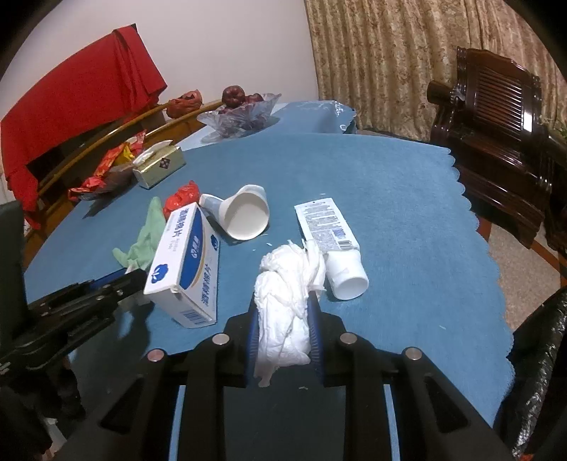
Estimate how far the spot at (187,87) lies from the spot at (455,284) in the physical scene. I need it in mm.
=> The actual distance between the spot at (455,284) and the spot at (187,87) is close to 1869 mm.
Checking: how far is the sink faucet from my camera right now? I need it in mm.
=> I don't see a sink faucet.
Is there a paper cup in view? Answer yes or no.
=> Yes.
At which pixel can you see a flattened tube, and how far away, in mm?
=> (330,234), 199 mm
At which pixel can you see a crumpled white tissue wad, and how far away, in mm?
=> (287,294), 111 mm
